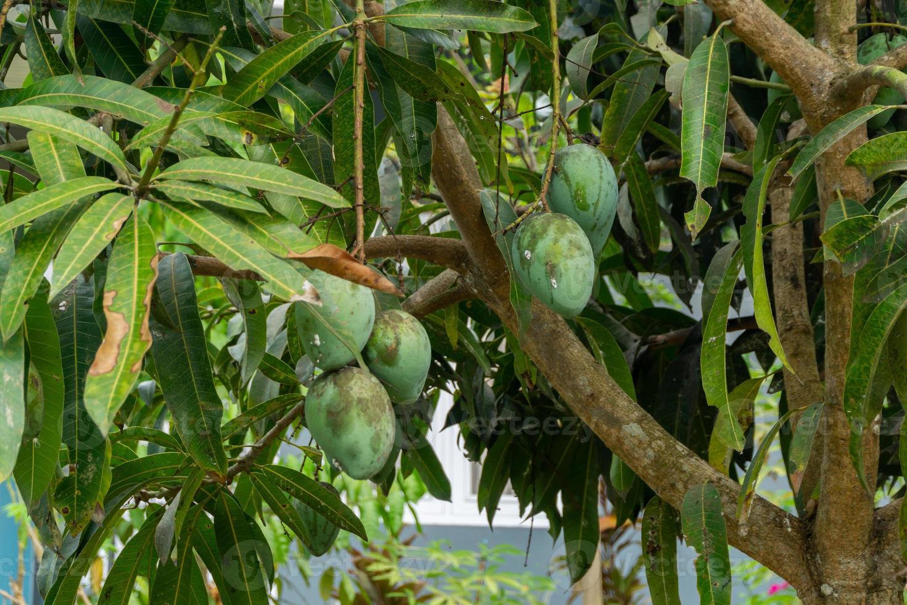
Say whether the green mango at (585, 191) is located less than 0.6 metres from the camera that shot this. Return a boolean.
False
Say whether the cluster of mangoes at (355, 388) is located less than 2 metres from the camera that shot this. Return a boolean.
True
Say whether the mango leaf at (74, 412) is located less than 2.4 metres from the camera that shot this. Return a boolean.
True
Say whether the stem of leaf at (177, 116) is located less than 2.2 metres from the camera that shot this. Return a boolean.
True
